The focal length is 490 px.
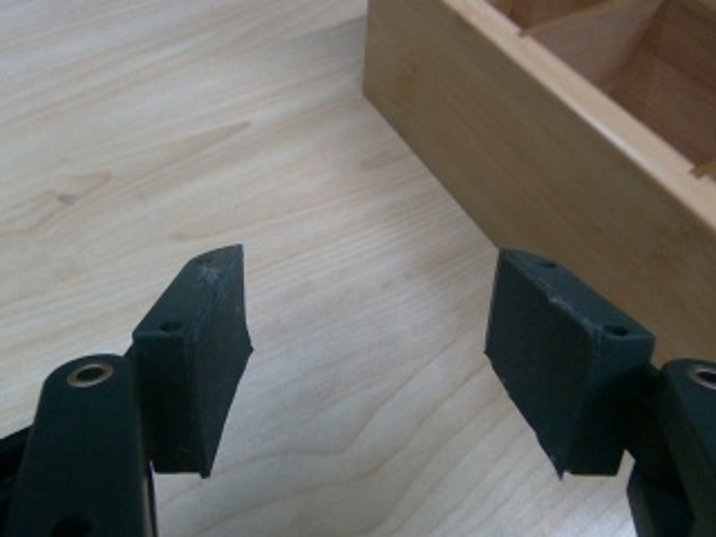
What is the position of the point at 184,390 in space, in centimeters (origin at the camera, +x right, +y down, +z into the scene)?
(-2.7, 1.9, 7.3)

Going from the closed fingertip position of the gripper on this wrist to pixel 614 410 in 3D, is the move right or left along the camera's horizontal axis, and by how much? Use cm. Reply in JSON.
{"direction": "right", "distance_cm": 3.8}

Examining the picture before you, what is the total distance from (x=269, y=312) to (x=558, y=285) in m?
0.121

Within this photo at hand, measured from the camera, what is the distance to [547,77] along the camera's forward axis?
15.1 cm

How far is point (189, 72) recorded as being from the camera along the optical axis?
0.261m

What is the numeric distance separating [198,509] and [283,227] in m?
0.112

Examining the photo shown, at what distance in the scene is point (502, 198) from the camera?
19.1 cm

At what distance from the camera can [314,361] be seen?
17.8 cm

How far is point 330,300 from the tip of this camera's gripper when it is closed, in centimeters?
7.8

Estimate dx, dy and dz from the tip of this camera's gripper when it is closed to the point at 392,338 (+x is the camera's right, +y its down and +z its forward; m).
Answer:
(0.011, 0.019, 0.070)

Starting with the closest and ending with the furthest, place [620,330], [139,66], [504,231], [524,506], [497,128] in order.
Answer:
[620,330] → [524,506] → [497,128] → [504,231] → [139,66]

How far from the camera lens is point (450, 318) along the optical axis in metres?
0.189

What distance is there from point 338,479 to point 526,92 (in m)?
0.137

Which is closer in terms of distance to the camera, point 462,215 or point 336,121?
point 462,215

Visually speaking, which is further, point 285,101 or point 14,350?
point 285,101

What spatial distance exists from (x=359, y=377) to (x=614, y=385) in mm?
108

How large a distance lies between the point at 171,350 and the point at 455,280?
144 millimetres

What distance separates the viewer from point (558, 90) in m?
0.148

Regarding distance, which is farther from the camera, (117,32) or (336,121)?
(117,32)

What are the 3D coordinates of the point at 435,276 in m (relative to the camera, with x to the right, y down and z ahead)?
(0.031, 0.003, 0.199)

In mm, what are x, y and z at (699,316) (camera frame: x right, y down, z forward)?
(92, 13, 137)

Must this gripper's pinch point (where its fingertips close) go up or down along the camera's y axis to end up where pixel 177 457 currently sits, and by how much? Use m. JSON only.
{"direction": "down", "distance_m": 0.023}

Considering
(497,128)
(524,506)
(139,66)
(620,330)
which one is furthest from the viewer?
(139,66)

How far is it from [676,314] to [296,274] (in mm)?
128

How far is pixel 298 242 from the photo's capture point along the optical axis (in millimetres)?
205

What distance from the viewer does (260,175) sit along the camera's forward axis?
224 mm

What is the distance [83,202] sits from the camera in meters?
0.211
